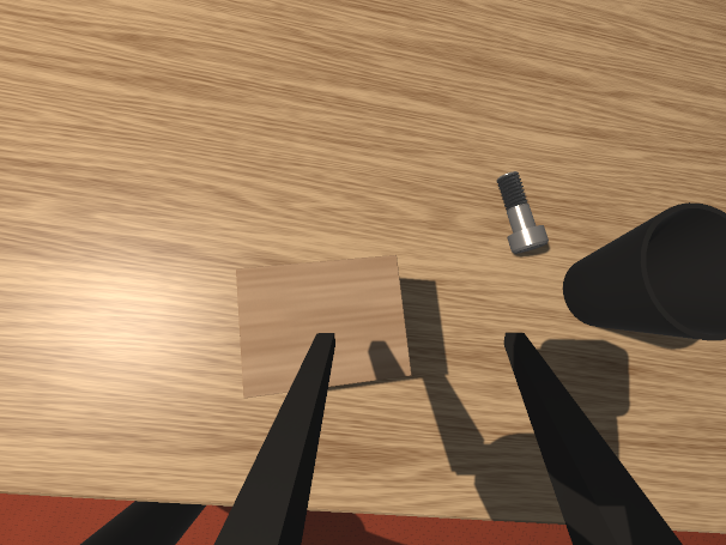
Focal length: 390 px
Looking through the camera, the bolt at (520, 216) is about 25.2 cm away.
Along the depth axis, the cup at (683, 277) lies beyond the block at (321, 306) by 3.6 cm.
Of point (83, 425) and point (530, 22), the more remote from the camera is point (530, 22).
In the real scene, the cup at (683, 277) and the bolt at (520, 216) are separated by 10.4 cm, point to point.
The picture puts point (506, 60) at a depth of 29.5 cm.
